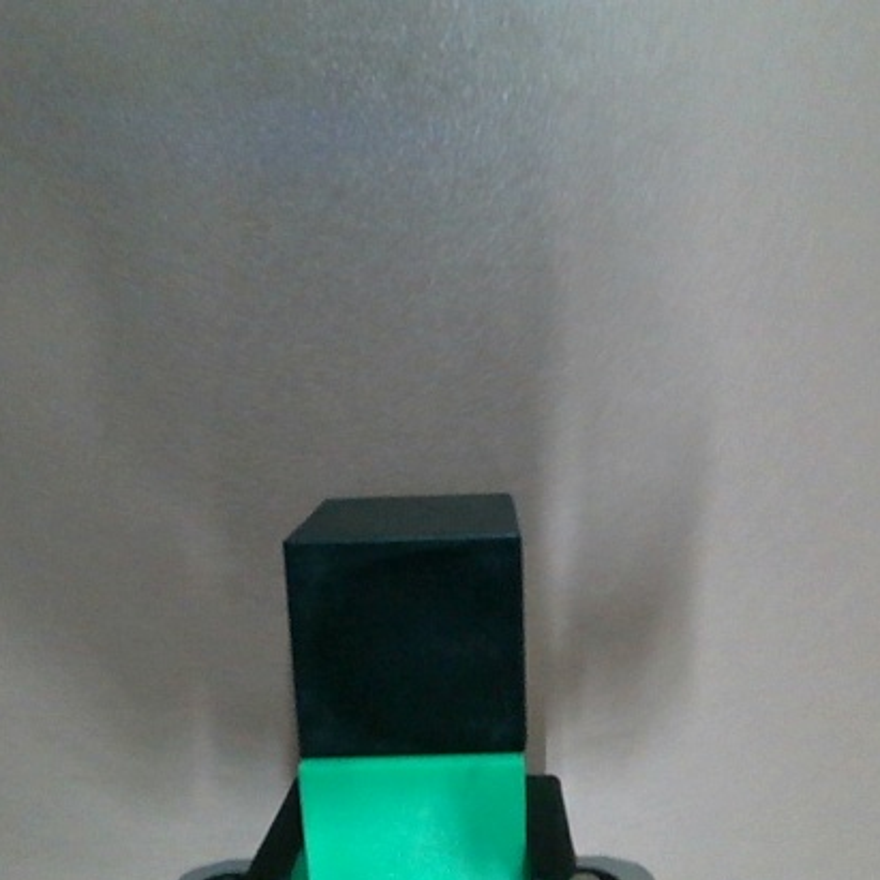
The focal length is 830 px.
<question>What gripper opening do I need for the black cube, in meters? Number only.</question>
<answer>0.035</answer>
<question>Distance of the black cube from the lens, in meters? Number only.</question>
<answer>0.123</answer>
